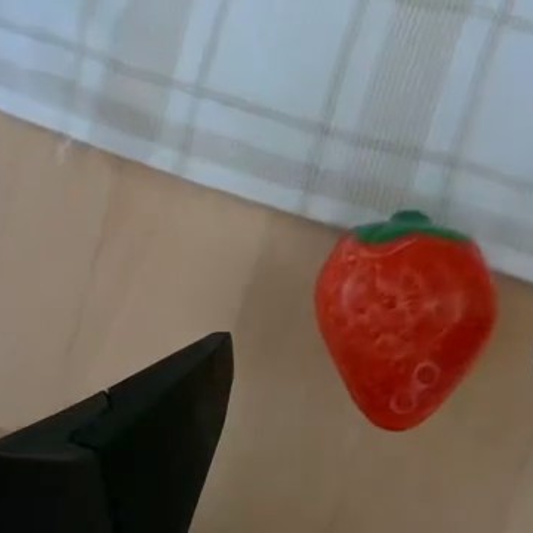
please estimate depth for the strawberry

0.096 metres

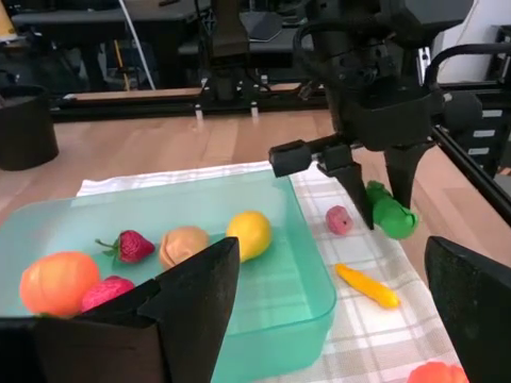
please estimate depth for the lemon at 250,233

0.326 metres

